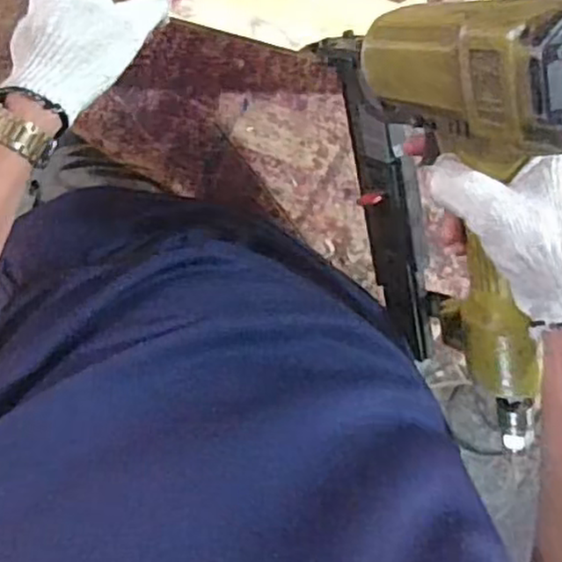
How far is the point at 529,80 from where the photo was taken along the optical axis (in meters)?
0.331

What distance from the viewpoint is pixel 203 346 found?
1.149 ft

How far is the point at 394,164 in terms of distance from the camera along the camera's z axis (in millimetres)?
508

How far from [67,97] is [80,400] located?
0.183 metres

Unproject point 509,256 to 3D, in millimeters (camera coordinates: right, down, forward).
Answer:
(122, -17, 399)

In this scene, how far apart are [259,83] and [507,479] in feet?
1.205

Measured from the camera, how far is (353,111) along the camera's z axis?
516mm

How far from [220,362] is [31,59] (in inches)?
8.35

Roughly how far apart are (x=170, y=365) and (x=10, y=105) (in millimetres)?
181

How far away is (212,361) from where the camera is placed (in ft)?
1.130

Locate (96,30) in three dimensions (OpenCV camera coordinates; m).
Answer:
(-0.114, -0.154, 0.389)

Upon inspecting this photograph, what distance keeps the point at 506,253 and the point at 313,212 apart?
0.781ft

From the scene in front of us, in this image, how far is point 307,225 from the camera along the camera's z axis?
0.615 metres

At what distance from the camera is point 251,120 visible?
0.582m

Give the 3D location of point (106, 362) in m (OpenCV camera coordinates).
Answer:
(-0.085, 0.038, 0.324)

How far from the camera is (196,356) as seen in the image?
0.344 m

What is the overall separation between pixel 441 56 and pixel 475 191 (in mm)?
79

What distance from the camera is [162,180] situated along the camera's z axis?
0.590 meters
